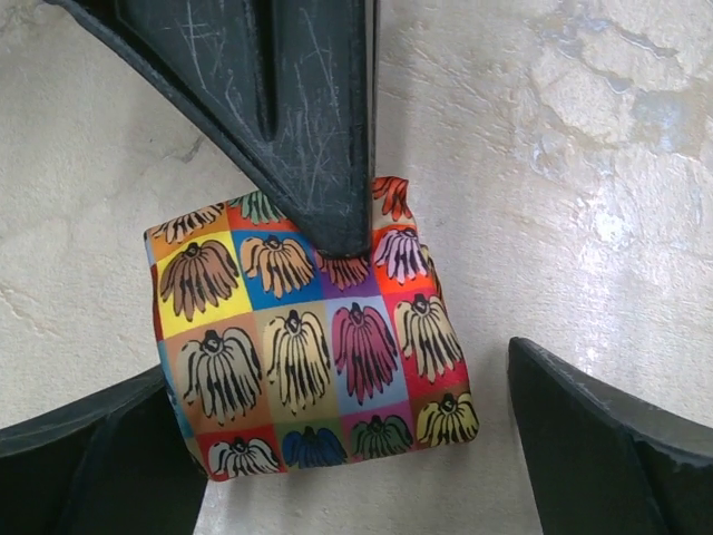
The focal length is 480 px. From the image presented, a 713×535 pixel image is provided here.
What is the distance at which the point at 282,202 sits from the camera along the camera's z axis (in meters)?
0.108

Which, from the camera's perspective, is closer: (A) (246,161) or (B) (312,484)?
(A) (246,161)

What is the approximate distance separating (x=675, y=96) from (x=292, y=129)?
146mm

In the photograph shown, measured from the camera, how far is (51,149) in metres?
0.192

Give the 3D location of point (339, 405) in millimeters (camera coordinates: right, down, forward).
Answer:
(-4, 29, 103)

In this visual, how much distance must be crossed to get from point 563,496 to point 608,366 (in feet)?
0.213

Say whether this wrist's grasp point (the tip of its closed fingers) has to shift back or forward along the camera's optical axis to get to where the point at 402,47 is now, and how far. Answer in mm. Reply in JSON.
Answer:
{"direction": "forward", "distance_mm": 34}

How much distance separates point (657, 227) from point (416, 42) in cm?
11.1

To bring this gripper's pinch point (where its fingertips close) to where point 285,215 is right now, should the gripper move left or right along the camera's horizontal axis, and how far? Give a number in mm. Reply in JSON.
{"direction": "left", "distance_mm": 20}

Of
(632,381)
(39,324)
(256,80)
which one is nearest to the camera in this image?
(256,80)

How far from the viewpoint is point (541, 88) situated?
17.2cm

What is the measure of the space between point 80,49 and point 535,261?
196 mm

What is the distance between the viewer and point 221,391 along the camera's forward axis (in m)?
0.103

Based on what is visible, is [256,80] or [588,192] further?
[588,192]

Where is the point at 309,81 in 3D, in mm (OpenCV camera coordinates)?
(-9, -38, 99)

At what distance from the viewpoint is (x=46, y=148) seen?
19.3 centimetres

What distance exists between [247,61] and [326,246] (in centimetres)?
4.1

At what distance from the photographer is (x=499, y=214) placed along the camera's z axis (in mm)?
165

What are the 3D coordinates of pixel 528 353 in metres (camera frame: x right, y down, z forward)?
(0.046, 0.023, 0.126)

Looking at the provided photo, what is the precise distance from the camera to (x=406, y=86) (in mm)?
179

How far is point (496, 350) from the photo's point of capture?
15.6 centimetres

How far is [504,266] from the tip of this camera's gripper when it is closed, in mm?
54

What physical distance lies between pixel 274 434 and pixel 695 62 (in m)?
0.190

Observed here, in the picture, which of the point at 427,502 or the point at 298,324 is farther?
the point at 427,502

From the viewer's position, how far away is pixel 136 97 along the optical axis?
0.632 feet

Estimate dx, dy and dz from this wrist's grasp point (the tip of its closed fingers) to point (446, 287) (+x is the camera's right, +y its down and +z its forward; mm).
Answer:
(26, -18, 14)

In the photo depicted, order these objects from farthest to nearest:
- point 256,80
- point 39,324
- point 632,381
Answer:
point 39,324 > point 632,381 > point 256,80
